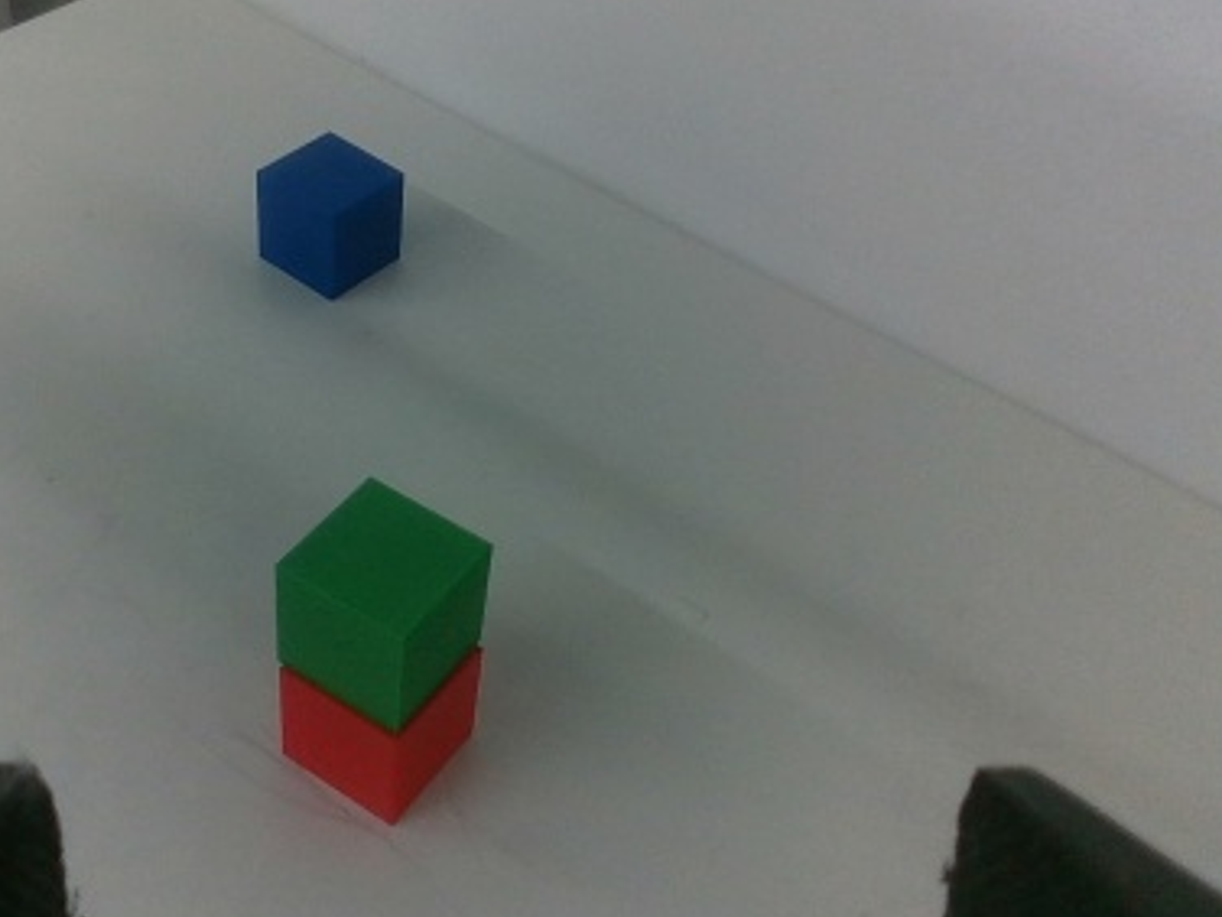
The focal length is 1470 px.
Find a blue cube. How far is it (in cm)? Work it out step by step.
Pixel: (329, 193)
Endpoints: (329, 134), (329, 297)
Apparent span = 297 - 134 = 163 px
True span ≈ 7.9 cm
Distance from the camera = focal length * true span / apparent span = 1470 * 7.9 / 163 = 71.2 cm
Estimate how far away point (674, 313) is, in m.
0.722
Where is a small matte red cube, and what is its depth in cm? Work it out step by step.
Pixel: (381, 765)
Endpoints: (284, 750), (468, 731)
Apparent span = sqrt((468 - 284)^2 + (750 - 731)^2) = 185 px
True span ≈ 6.6 cm
Distance from the camera = focal length * true span / apparent span = 1470 * 6.6 / 185 = 52.4 cm
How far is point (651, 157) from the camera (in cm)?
76.5
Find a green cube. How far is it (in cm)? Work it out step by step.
Pixel: (381, 580)
Endpoints: (325, 686), (432, 516)
Apparent span = sqrt((432 - 325)^2 + (686 - 516)^2) = 201 px
True span ≈ 6.6 cm
Distance from the camera = focal length * true span / apparent span = 1470 * 6.6 / 201 = 48.3 cm
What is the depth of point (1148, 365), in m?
0.643
